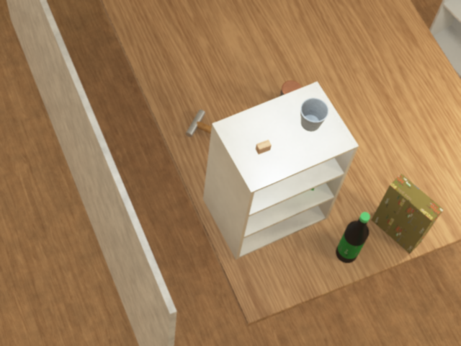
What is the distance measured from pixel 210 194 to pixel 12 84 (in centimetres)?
152.9

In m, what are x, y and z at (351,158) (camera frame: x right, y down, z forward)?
(0.369, -0.045, 2.694)

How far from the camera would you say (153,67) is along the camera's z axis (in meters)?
3.329

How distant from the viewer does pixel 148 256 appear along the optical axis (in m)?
2.489

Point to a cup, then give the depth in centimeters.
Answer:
(313, 114), 266.4 centimeters

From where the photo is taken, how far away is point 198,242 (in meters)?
3.781

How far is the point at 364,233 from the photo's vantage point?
284.0 cm

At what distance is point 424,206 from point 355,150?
1.159 feet

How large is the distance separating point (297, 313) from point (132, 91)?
4.239 feet

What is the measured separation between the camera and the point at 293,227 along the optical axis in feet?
10.020

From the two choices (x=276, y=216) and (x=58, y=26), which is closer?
(x=276, y=216)

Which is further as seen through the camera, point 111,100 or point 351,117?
point 111,100

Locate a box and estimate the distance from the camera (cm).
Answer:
(406, 213), 289.8 cm

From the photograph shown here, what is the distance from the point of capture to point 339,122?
105.10 inches

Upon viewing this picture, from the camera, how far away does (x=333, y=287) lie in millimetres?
2976

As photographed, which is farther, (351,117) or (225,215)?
(351,117)

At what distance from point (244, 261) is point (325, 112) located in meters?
0.655

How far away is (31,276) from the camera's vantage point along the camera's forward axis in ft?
11.978

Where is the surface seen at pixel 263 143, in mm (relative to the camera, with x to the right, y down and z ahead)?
(96, -85, 2577)
